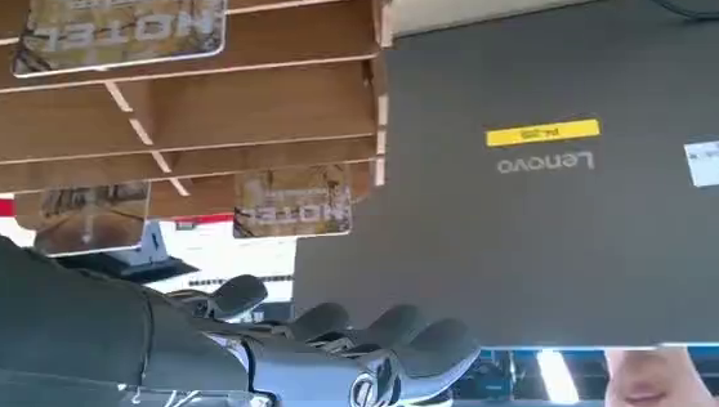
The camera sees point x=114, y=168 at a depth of 0.261 m.
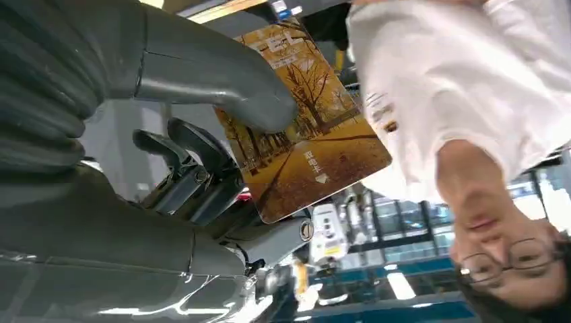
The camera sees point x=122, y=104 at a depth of 1.340 m.
